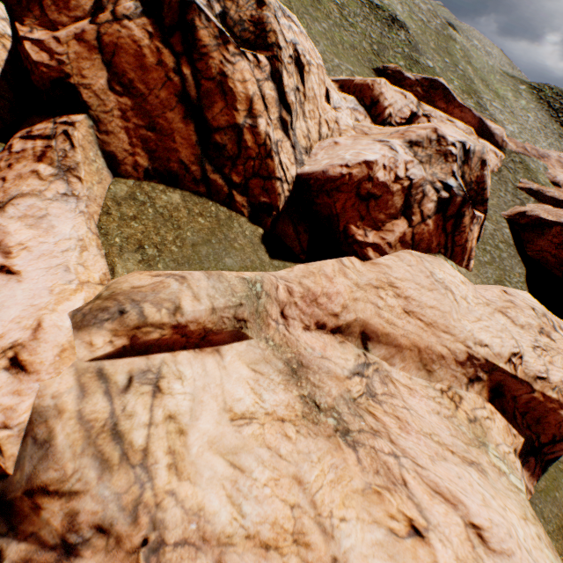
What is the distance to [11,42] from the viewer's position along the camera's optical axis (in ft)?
41.2

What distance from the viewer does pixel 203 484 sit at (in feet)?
24.4

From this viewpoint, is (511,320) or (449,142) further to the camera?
(449,142)

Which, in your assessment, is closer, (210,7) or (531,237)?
(210,7)

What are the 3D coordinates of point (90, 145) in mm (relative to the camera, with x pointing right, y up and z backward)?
(-8650, 6145, -12727)

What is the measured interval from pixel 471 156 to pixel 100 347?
23.4 m

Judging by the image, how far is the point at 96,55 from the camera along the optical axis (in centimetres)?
1258

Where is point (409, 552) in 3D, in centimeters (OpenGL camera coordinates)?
(299, -635, -658)

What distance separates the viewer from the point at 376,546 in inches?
263

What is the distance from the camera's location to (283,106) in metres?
15.8

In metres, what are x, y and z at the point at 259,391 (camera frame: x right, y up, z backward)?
(-0.76, -3.88, -9.97)

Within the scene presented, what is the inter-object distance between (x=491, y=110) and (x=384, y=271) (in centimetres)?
4078

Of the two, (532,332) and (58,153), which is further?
(532,332)

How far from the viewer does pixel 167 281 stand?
10.4 meters

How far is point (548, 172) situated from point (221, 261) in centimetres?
4363

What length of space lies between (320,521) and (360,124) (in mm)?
24206

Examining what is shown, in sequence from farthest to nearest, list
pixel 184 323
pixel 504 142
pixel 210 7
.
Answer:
pixel 504 142 > pixel 210 7 > pixel 184 323

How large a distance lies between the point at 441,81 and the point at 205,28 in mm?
29745

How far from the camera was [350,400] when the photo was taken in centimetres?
1059

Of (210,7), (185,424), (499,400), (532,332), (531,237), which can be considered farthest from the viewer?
(531,237)

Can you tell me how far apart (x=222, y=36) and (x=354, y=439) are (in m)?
18.4

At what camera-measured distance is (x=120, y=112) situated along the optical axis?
43.5 ft

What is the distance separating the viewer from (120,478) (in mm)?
6840
